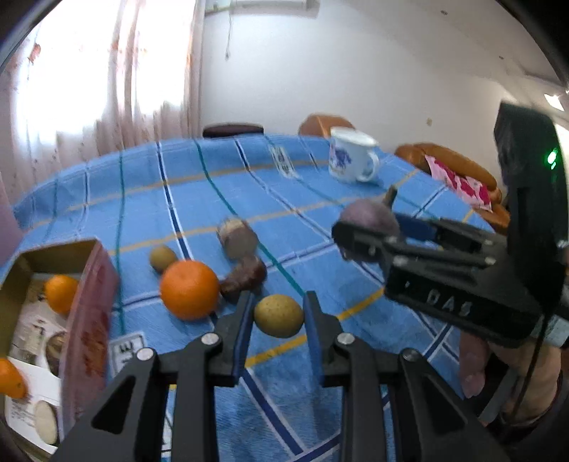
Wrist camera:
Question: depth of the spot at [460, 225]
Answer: 13.5 centimeters

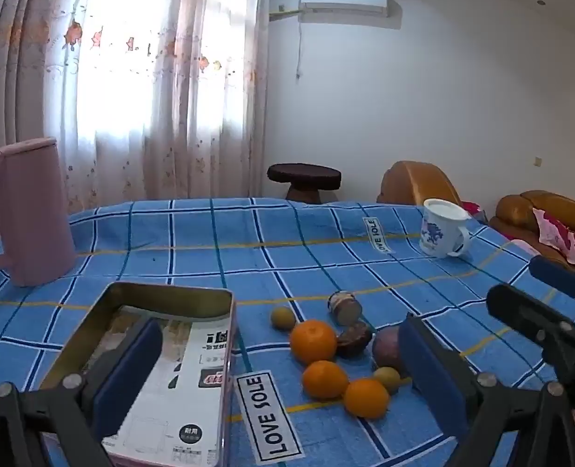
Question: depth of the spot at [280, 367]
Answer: 25.5 centimeters

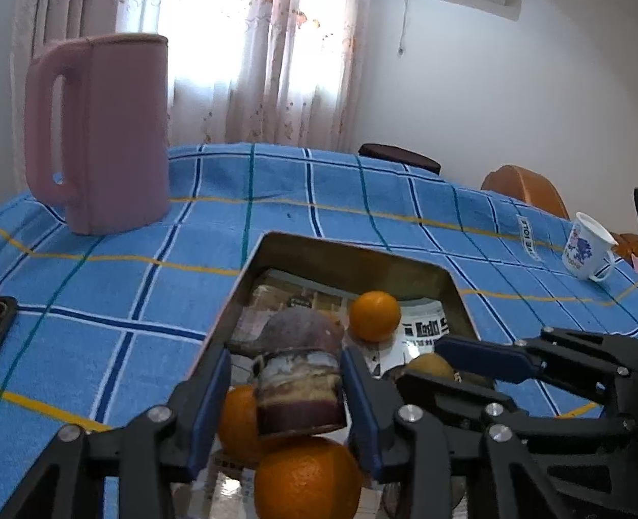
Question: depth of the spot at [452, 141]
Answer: 226.9 centimeters

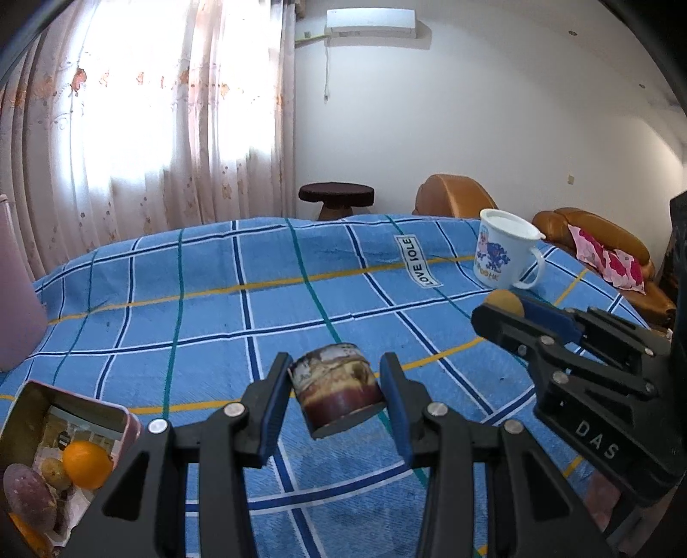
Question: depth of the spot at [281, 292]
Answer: 29.8 centimeters

